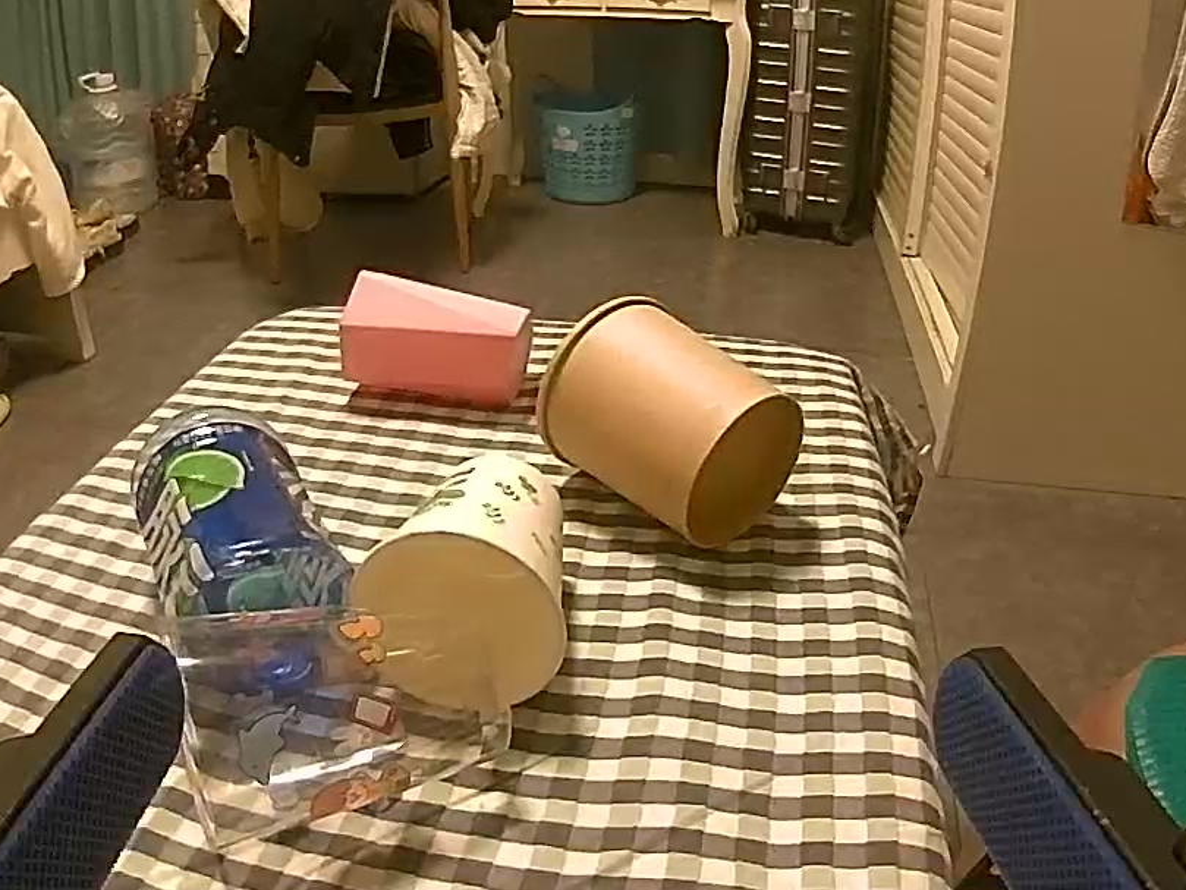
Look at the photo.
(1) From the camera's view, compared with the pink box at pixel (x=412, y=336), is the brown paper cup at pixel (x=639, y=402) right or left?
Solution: right
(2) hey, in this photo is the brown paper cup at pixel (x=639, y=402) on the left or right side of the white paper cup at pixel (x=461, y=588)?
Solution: right
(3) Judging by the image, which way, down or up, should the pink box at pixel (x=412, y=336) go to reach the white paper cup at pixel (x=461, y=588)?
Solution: down
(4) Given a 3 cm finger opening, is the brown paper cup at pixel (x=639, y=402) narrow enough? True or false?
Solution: false
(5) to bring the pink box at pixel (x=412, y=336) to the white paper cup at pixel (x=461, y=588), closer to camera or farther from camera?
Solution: closer
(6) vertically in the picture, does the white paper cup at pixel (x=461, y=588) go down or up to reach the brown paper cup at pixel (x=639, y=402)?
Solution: up
